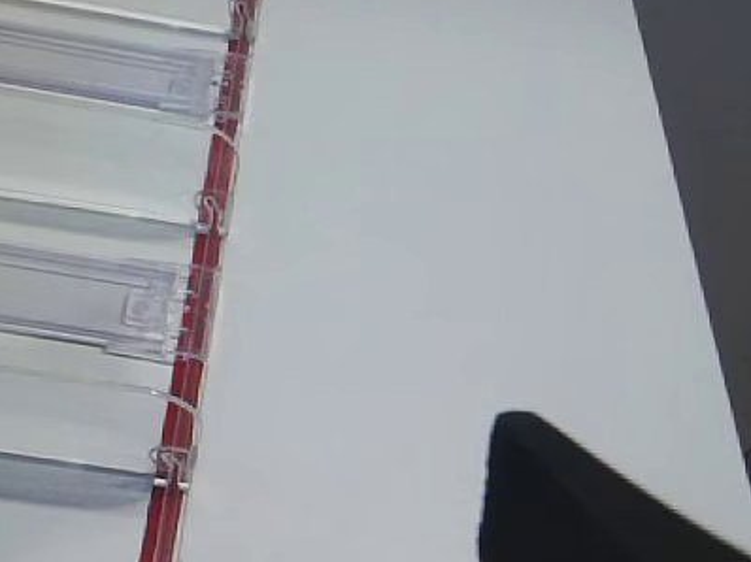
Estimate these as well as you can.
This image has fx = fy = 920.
I want to know how far the red strip at column 166, row 510 is from the camera. Use mm. A rough figure will do. Number only.
Answer:
292
The gripper should point straight at the red strip at column 166, row 510. How far must it move in each in-plane direction? Use mm. A rough figure will do.
Answer:
23 to the left; 112 down
